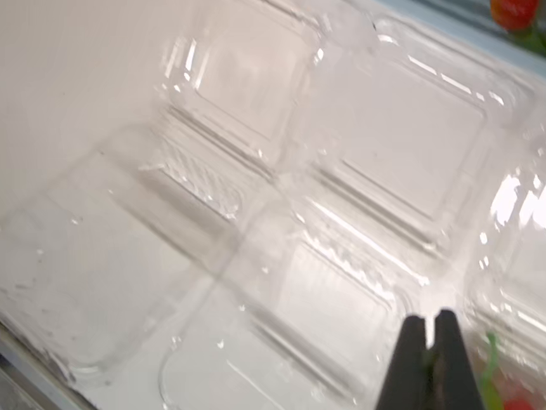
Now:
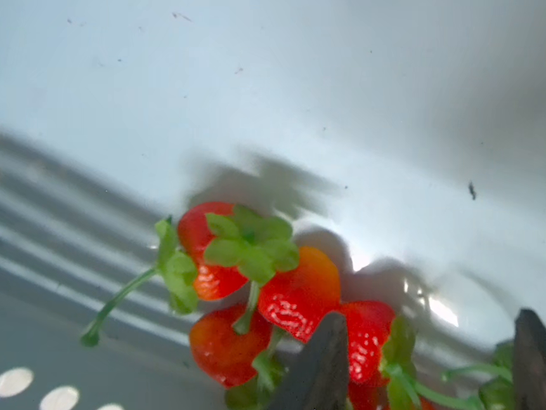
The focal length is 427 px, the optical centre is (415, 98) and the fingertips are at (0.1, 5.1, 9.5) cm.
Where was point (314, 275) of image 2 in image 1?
out of view
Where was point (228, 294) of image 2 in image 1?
out of view
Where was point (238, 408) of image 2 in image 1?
[518, 41]
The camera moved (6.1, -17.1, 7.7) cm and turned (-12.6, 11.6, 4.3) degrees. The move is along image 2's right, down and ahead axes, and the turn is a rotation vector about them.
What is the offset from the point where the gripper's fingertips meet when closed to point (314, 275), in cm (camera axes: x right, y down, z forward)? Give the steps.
Match in image 1: out of view, so can't triangulate
Estimated depth ≈ 13.4 cm
Right of the camera ≈ -3.2 cm
Down from the camera ≈ 5.2 cm
Offset = (right, down, depth) - fingertips = (-3.2, 5.2, 13.4) - (0.1, 5.1, 9.5) = (-3.3, 0.1, 3.9) cm
Would the fingertips close on that exact spot? no
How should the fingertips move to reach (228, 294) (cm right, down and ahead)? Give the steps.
Match in image 1: out of view, so can't triangulate
Estimated depth ≈ 13.4 cm
Right of the camera ≈ -5.9 cm
Down from the camera ≈ 5.7 cm
Offset = (right, down, depth) - fingertips = (-5.9, 5.7, 13.4) - (0.1, 5.1, 9.5) = (-6.0, 0.6, 3.9) cm
Would the fingertips close on that exact spot? no
